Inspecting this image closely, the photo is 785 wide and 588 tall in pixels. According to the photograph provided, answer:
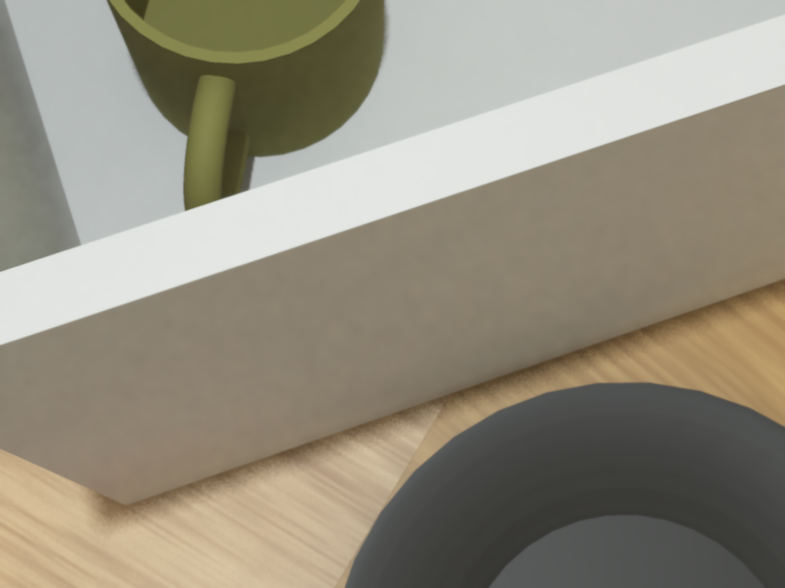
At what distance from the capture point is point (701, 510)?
417mm

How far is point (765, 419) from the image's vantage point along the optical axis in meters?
0.415

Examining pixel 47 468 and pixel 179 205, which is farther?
pixel 179 205

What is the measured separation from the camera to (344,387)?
35.0 cm

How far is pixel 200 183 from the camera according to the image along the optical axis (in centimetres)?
37.4

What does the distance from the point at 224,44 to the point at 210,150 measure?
83mm

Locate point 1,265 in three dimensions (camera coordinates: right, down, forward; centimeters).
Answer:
(-7.7, -0.6, 28.7)

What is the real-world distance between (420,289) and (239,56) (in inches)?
4.76

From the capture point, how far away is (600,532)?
1.373 feet

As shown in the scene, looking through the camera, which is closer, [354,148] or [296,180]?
[296,180]

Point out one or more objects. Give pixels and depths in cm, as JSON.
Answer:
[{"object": "mug", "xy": [257, 84], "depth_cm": 38.2}]

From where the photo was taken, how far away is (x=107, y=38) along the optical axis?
449mm

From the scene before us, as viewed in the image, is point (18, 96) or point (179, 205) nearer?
point (18, 96)

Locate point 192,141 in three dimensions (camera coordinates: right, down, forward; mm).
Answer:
(-51, -39, 373)

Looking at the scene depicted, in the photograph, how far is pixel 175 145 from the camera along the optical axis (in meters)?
0.442

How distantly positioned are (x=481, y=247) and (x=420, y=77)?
20.1 cm

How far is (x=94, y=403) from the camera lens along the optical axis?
0.270 meters

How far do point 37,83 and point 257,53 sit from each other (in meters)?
0.108
